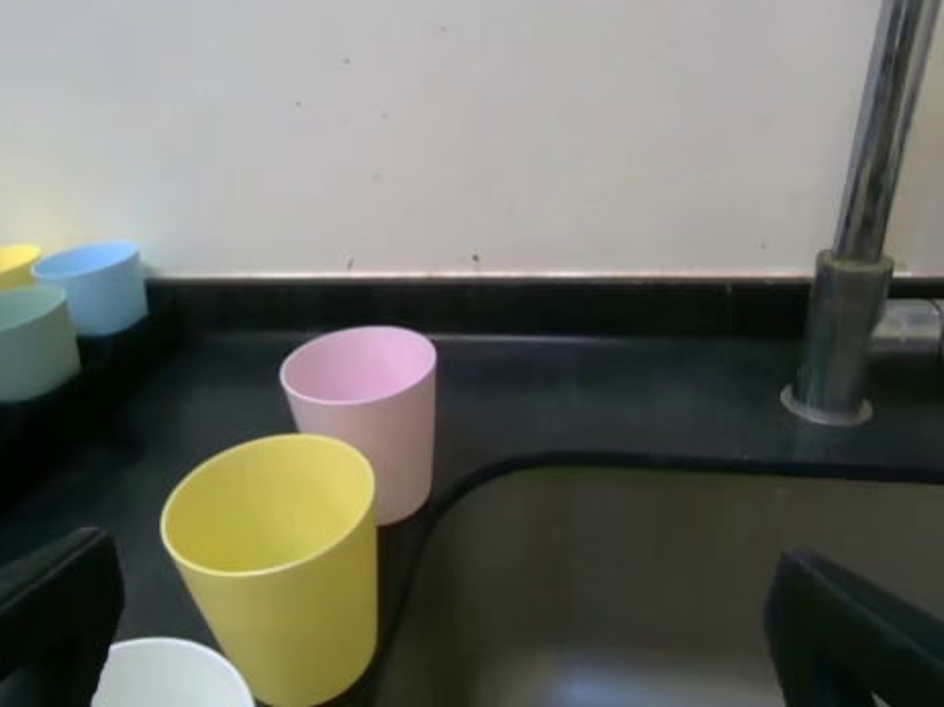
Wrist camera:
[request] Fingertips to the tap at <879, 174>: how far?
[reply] Around 34.2 centimetres, I'd say.
